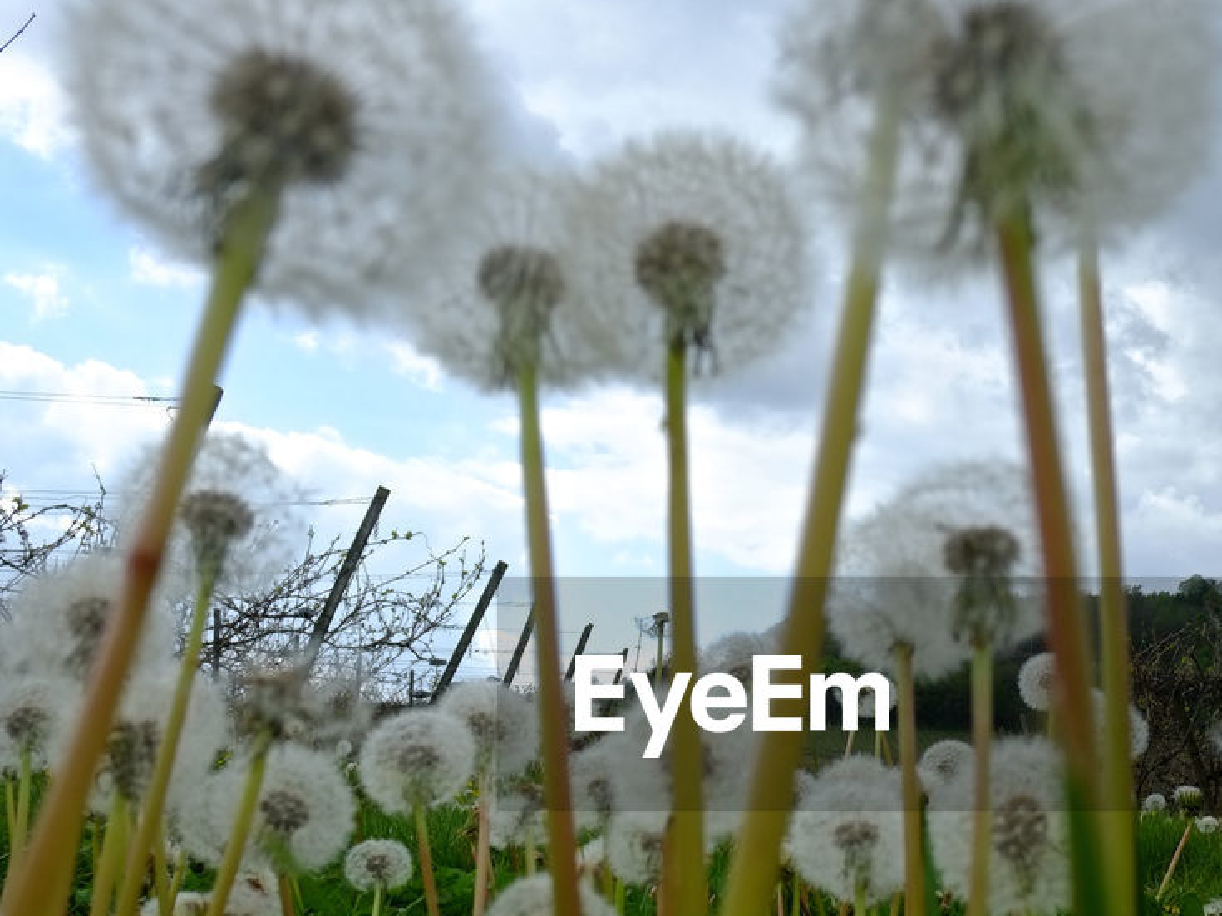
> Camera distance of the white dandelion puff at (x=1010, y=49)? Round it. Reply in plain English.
Measured from the camera, the white dandelion puff at (x=1010, y=49) is 20 centimetres away.
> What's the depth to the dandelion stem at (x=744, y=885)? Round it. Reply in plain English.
From the viewpoint of this photo, the dandelion stem at (x=744, y=885) is 19 centimetres away.
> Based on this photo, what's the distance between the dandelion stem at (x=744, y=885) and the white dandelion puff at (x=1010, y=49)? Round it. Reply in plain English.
The straight-line distance between the dandelion stem at (x=744, y=885) and the white dandelion puff at (x=1010, y=49) is 9 centimetres.
